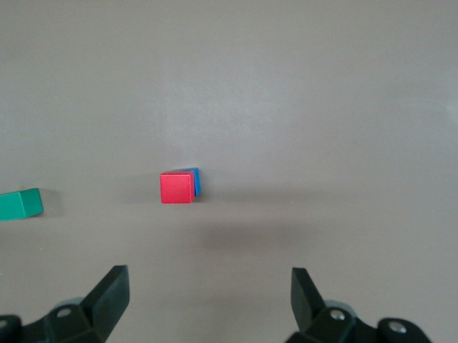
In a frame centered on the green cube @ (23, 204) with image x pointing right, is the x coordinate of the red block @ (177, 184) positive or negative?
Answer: positive
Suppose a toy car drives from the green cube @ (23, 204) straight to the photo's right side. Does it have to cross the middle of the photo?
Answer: yes
